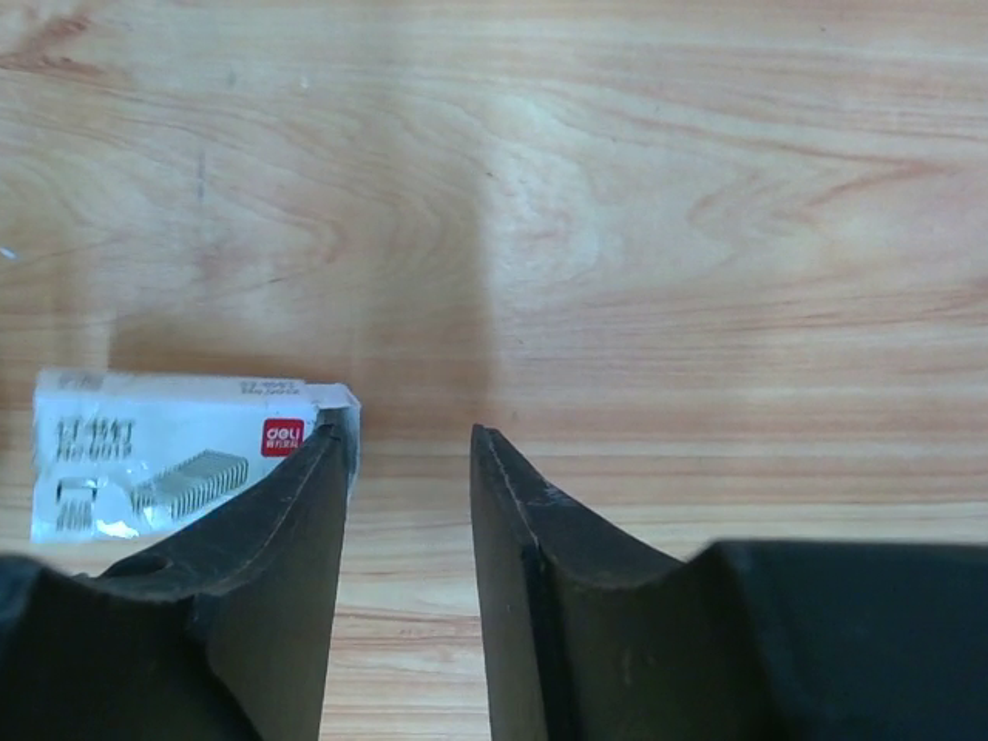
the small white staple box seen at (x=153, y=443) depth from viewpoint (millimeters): 140
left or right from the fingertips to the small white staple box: left
